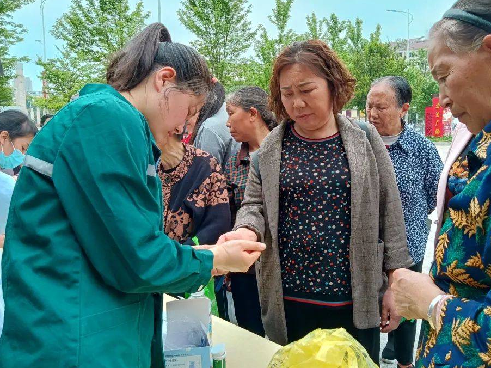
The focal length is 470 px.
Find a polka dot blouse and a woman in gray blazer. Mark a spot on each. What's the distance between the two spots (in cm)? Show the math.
Polka dot blouse: pixel (315, 220), depth ≈ 145.8 cm
Woman in gray blazer: pixel (324, 208), depth ≈ 145.7 cm
Difference across the image ≈ 4.4 cm
Depth difference = 145.8 - 145.7 = 0.1 cm
Straight-line distance = √(difference across the image² + depth difference²) = √(4.4² + 0.1²) = 4.4 cm
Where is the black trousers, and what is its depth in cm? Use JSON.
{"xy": [404, 334], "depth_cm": 209.9}
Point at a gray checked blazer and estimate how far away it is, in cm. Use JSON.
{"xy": [364, 226], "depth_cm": 144.1}
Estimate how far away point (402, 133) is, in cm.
228.6
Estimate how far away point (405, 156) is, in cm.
221.4
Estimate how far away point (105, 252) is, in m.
0.897
